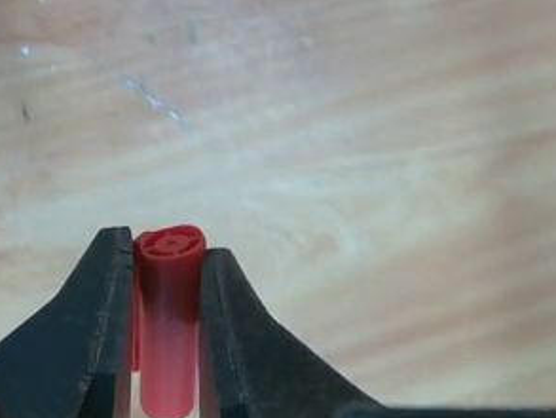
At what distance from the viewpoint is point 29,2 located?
0.691 ft

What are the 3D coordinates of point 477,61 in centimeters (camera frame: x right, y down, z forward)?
(6.0, -4.6, 25.9)

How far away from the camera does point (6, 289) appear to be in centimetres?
24.5

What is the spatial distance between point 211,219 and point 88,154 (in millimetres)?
45

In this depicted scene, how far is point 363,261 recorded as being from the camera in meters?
0.278

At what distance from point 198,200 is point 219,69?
1.64 inches

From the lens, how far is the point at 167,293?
142 millimetres

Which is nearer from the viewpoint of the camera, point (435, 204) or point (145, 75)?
point (145, 75)

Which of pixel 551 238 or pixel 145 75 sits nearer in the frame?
pixel 145 75

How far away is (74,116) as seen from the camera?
0.228 m

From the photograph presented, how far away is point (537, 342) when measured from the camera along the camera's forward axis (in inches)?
12.48

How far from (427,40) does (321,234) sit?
69mm

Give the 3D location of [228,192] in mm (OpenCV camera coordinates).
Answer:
(-16, -5, 253)

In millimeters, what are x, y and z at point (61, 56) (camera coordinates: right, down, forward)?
(-60, -42, 219)

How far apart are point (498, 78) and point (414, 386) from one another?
115 mm

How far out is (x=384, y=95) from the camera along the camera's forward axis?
0.254 m

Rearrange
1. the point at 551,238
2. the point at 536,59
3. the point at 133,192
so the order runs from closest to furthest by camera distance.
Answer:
the point at 133,192 < the point at 536,59 < the point at 551,238

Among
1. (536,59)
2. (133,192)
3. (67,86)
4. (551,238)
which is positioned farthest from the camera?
(551,238)

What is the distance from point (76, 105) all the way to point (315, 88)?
71 millimetres

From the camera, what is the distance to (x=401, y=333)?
297 millimetres

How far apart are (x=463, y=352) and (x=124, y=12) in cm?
17.5

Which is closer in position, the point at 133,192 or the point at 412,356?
the point at 133,192

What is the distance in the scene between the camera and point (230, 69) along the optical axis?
236mm
